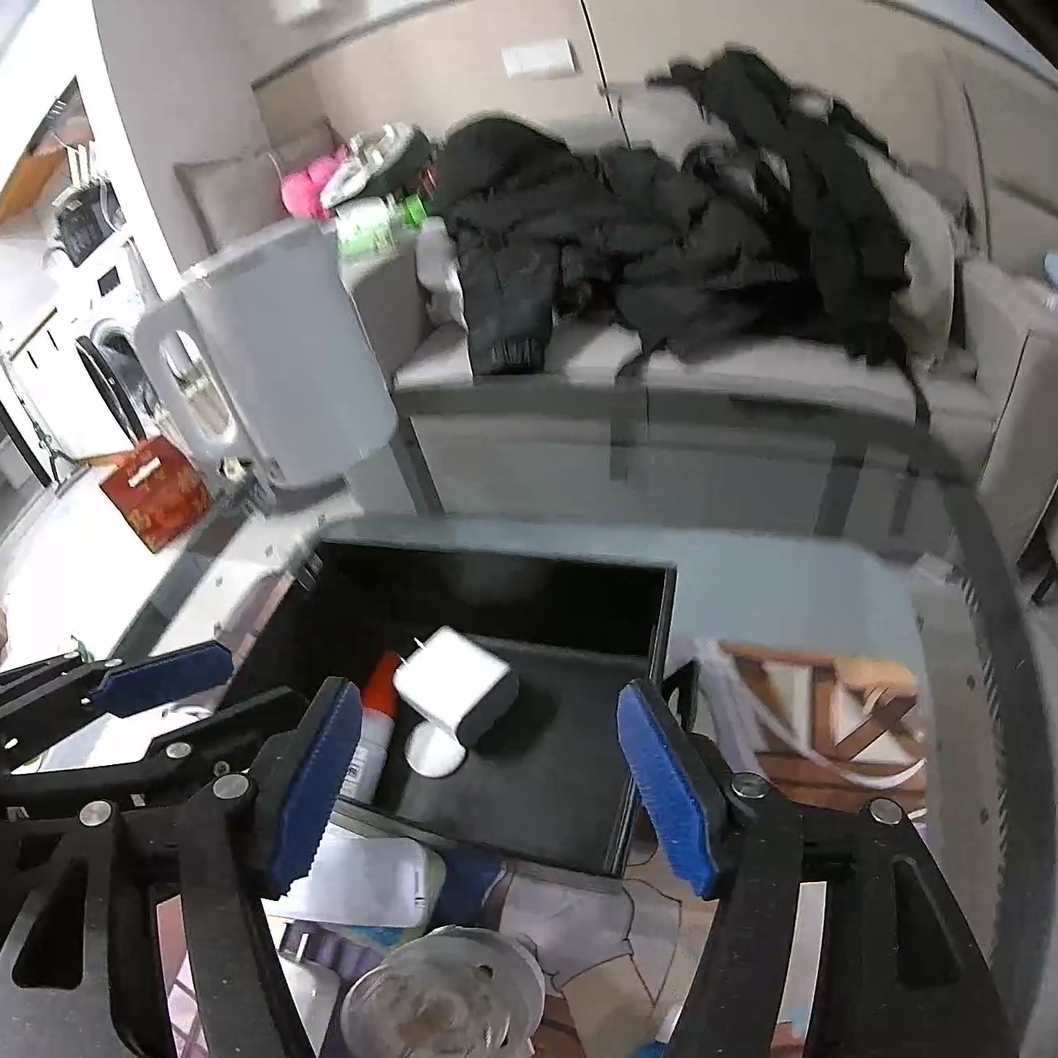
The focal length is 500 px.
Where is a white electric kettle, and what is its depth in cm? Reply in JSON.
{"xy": [269, 313], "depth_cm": 33.0}
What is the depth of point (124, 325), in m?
1.068
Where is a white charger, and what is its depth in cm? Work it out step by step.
Position in the image: (450, 681)
Edge pixels: (401, 666), (482, 735)
Span in the image = √((482 − 401)² + (735 − 666)²) = 106 px
Actual span ≈ 5.0 cm
Distance from the camera = focal length × actual span ÷ span in the image = 500 × 5.0 ÷ 106 = 23.6 cm
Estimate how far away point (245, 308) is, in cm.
31.7
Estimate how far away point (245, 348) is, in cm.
34.0
